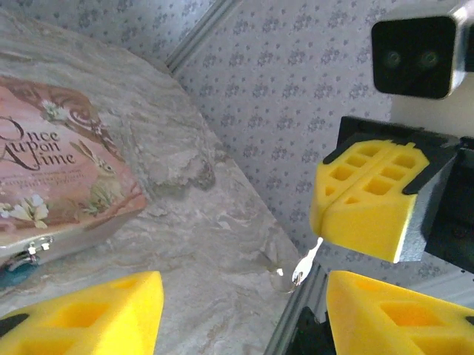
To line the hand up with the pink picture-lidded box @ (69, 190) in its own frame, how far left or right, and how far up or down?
left 163 mm, down 55 mm
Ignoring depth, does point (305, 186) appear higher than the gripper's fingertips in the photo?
yes
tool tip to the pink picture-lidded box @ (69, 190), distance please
241 mm
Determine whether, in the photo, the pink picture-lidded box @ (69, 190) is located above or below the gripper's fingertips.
above
